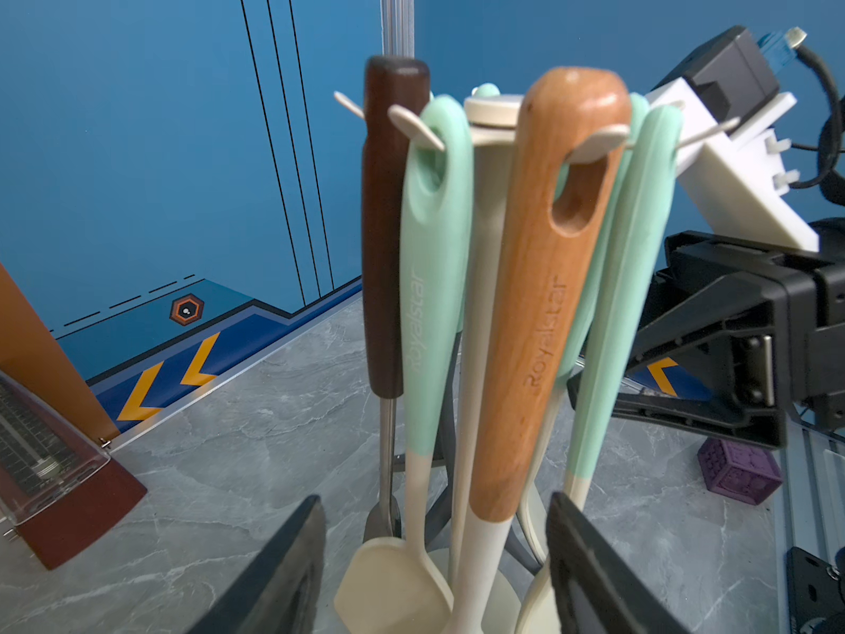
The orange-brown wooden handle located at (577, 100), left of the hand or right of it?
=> right
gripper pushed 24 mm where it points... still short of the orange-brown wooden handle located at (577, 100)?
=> Nope
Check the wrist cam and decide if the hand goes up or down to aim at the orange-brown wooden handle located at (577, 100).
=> up
